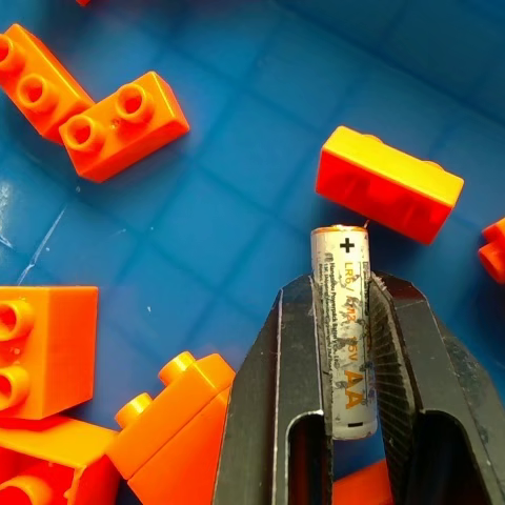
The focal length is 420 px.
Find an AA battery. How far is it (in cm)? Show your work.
Location: (341, 336)
Edges: (339, 225), (350, 439)
Size in the image = sqrt((350 - 339)^2 + (439 - 225)^2) = 214 px
Physical size: about 4.6 cm
Depth = focal length * physical size / size in the image = 420 * 4.6 / 214 = 9.0 cm
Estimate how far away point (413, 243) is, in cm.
10.9
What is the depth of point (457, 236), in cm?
10.8
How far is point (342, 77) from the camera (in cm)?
11.4
